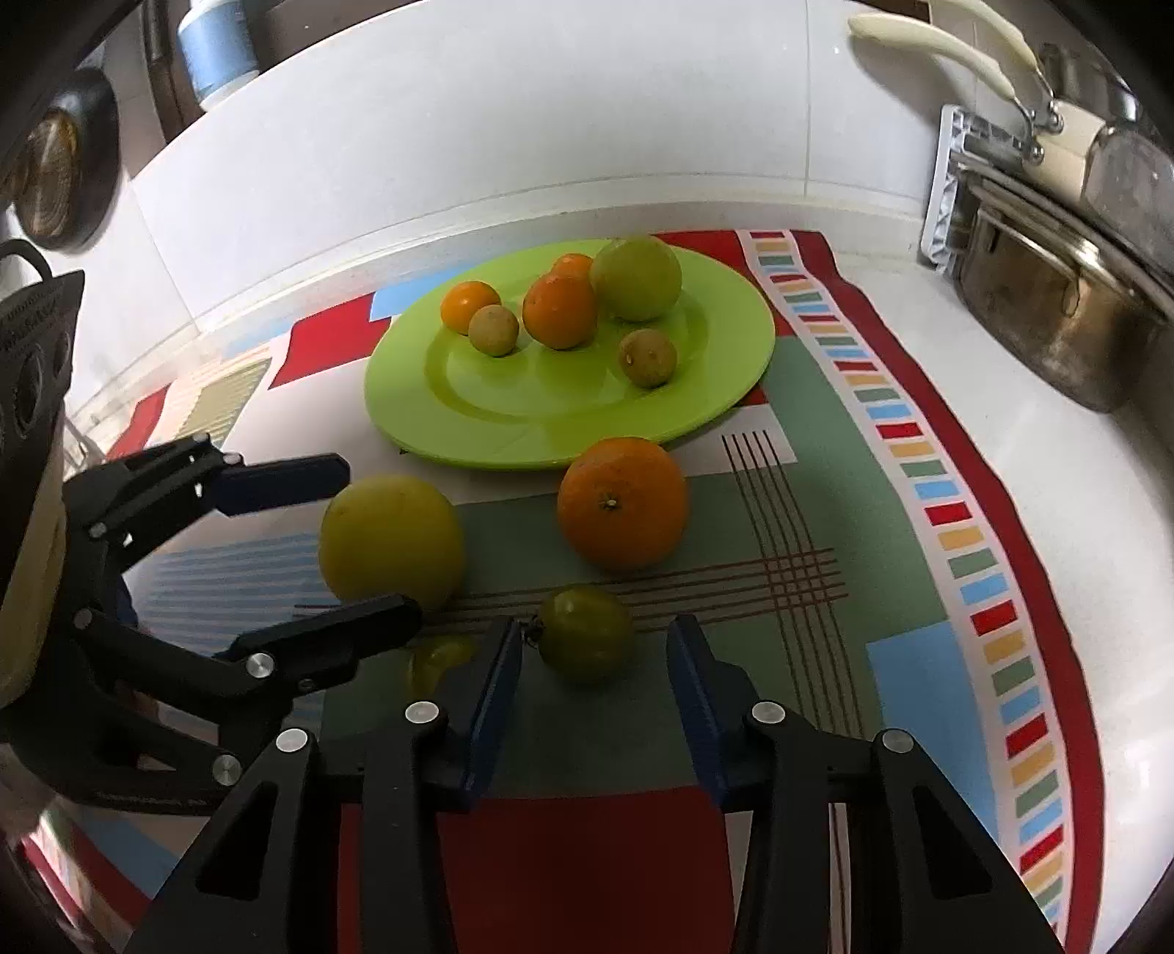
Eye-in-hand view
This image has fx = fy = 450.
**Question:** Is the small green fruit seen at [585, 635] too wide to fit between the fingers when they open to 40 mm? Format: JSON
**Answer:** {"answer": false}

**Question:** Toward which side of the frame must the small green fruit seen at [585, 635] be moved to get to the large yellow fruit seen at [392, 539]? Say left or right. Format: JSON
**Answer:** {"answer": "left"}

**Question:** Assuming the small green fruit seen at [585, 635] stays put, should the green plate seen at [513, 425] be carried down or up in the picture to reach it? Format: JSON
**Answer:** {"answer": "down"}

